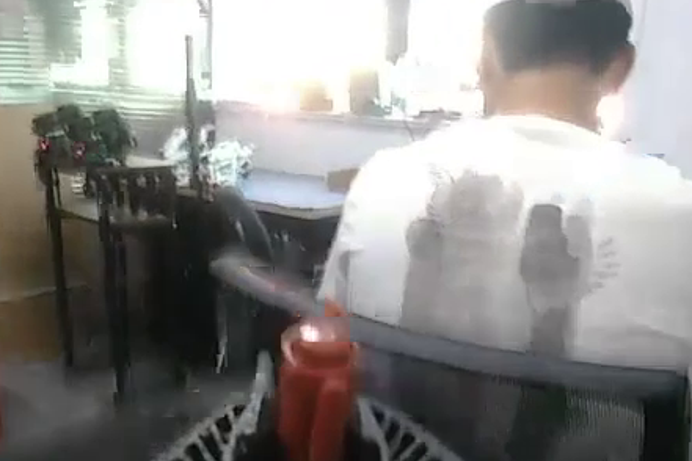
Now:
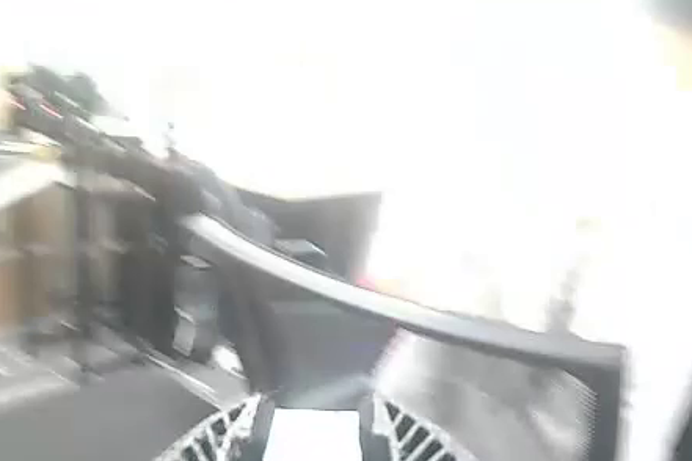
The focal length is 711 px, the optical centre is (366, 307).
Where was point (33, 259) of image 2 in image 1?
[69, 293]
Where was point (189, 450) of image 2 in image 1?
on the gripper
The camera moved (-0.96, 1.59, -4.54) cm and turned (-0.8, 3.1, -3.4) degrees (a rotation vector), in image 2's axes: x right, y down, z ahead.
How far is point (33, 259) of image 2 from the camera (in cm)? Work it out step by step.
In image 1: (69, 293)
Lens distortion: small
Corrected for the turn = (69, 293) rotated by (0.8, -3.1, 3.4) degrees = (24, 263)
Disparity in x = 24 - 33 = -9 px, too small to triangulate
Estimated depth ~ 232.5 cm
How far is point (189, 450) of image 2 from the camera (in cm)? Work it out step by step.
In image 1: it moves with the camera, so can't triangulate
Estimated depth ~ 10.8 cm
